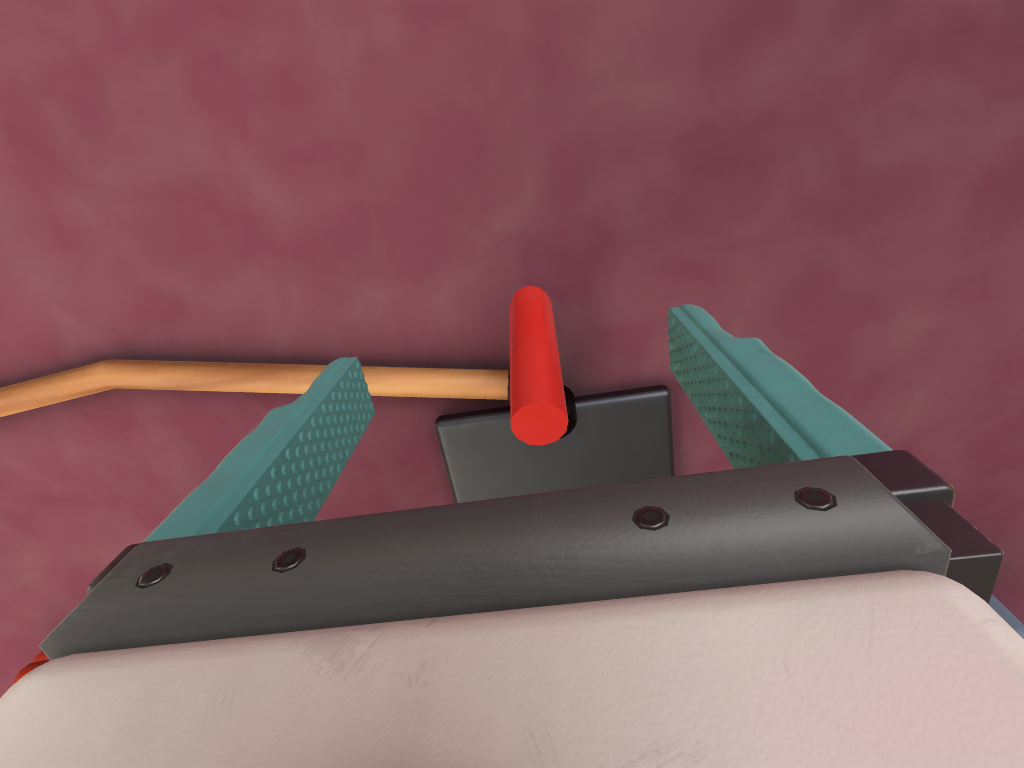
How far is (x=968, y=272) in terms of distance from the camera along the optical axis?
248 millimetres

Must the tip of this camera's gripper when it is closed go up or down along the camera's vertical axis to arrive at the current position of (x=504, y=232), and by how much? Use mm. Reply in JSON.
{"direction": "up", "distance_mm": 66}

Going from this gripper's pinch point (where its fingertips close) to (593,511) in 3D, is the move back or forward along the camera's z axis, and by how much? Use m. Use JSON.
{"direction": "back", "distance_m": 0.115}

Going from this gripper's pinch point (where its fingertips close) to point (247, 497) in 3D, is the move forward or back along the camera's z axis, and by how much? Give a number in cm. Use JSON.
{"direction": "back", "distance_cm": 7.3}

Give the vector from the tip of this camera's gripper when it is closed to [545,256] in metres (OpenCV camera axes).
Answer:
(0.016, -0.055, 0.065)

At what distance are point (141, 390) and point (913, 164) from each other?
0.407 metres

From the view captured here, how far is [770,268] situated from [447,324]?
16.3 cm

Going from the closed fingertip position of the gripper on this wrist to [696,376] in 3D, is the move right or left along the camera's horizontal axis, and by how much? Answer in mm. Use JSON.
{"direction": "right", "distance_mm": 53}

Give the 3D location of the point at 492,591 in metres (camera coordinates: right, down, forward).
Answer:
(-0.002, 0.025, 0.060)

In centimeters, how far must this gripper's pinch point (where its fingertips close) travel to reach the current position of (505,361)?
9.0

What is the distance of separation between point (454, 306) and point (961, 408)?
281 mm

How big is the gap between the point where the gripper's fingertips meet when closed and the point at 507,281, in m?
0.083

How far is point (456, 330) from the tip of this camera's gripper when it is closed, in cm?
9.0

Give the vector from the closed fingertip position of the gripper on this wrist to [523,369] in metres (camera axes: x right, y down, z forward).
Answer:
(0.003, 0.003, -0.016)

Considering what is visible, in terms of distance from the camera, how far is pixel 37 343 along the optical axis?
0.279 meters

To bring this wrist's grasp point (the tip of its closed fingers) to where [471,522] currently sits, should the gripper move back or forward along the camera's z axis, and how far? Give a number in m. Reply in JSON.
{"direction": "back", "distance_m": 0.113}

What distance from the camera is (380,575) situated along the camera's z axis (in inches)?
2.60

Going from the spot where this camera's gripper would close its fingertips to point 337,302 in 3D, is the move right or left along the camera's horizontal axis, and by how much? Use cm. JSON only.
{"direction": "left", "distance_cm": 9.1}

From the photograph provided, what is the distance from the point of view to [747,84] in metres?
0.217

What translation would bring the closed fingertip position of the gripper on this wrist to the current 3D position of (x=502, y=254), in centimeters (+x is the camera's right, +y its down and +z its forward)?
(-0.5, -5.6, 6.5)
